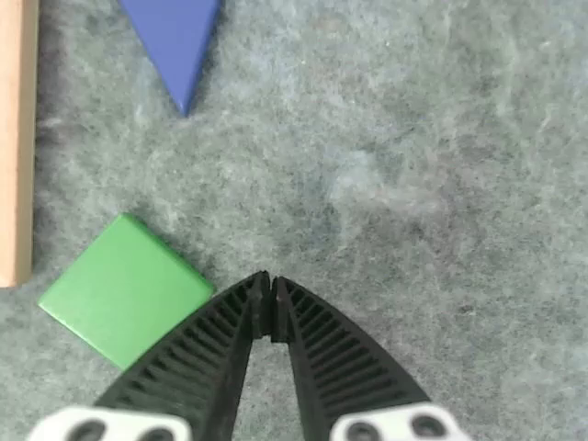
Between pixel (x=73, y=288) and pixel (x=471, y=375), which is at greater depth?
pixel (x=471, y=375)

Between pixel (x=301, y=366) and pixel (x=559, y=141), which is at greater depth?
pixel (x=559, y=141)

the depth at pixel (x=61, y=141), in inches? Digits only.
5.0

how far away is pixel (x=114, y=365) from the camera in this shot
(Unit: inches) Digits only.
5.2

What distance separates pixel (x=207, y=133) from the camera, in inches? Digits only.
5.1

